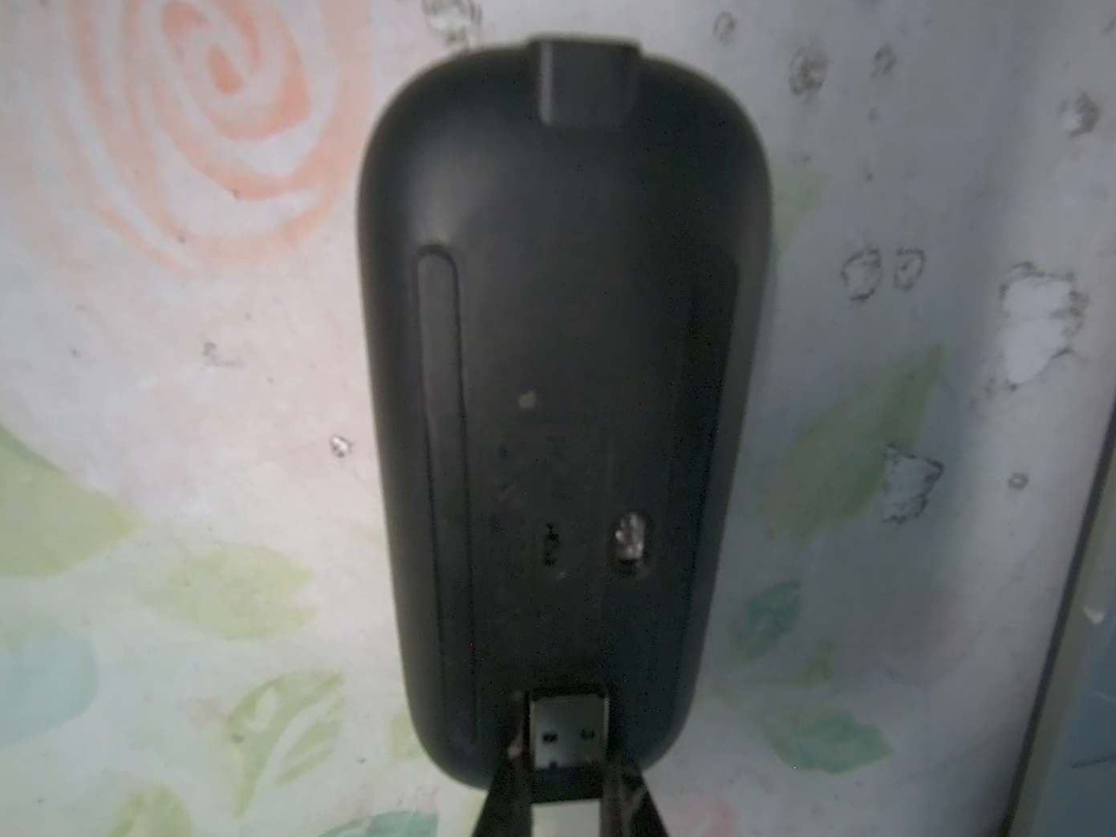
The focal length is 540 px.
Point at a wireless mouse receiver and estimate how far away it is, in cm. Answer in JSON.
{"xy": [566, 729], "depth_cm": 8.8}
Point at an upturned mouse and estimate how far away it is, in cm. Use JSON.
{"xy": [559, 350], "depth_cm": 7.1}
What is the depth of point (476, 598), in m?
0.081
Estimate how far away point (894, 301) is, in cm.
10.1
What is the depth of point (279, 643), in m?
0.111
